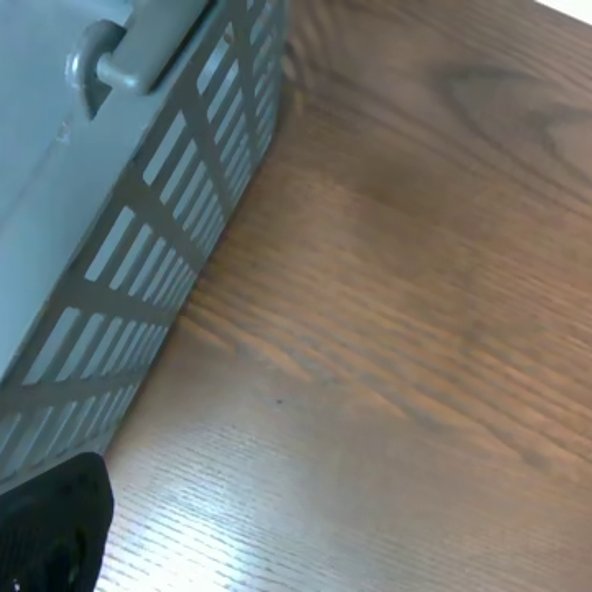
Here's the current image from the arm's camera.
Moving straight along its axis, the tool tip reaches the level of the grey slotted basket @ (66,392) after 93 millimetres.
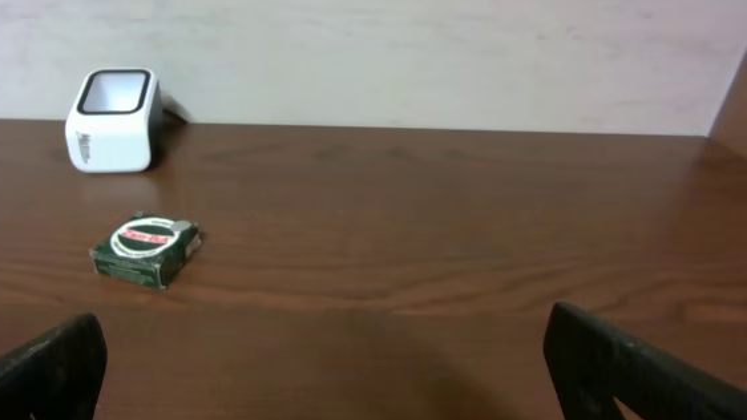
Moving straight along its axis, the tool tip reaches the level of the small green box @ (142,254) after 206 millimetres.
